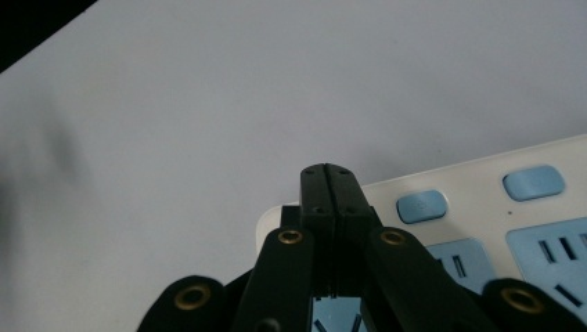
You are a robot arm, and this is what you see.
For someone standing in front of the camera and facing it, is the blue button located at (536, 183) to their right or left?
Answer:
left
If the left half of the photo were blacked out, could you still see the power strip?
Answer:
yes
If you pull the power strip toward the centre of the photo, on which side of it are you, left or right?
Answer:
left
